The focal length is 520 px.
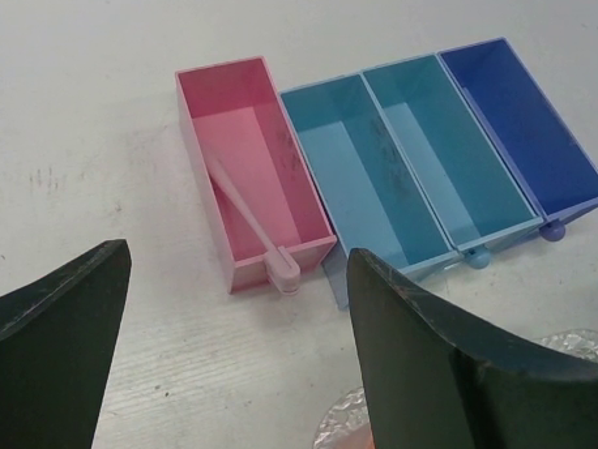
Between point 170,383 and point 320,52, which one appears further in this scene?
point 320,52

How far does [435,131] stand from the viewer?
47.5 cm

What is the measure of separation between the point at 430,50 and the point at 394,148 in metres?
0.196

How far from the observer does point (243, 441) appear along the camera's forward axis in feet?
1.210

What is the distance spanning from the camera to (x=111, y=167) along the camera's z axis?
427 mm

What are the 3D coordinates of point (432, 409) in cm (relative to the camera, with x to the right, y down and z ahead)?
(2.0, 2.8, 8.0)

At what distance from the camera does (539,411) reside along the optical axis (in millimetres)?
51

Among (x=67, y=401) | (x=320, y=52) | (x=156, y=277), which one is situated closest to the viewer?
(x=67, y=401)

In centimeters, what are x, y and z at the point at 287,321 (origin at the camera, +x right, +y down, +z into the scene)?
(-0.9, 7.6, 40.7)

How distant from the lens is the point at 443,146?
1.547 feet

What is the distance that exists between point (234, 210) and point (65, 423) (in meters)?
0.311

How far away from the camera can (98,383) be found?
122 millimetres

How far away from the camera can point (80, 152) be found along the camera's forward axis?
0.427 m

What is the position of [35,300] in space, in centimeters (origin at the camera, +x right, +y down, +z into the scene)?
(-5.0, 1.5, 9.4)

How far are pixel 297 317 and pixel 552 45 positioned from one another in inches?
16.62

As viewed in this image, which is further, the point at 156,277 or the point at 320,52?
the point at 320,52

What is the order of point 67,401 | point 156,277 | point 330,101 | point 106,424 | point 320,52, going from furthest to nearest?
point 320,52, point 330,101, point 156,277, point 106,424, point 67,401

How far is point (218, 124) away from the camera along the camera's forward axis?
0.453 m

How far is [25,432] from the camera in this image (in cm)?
8.3

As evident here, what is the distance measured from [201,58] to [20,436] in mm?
454

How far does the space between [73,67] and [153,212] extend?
16.9 centimetres

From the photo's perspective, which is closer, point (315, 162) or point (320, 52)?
point (315, 162)

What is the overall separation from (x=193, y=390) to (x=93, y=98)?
27.1 cm
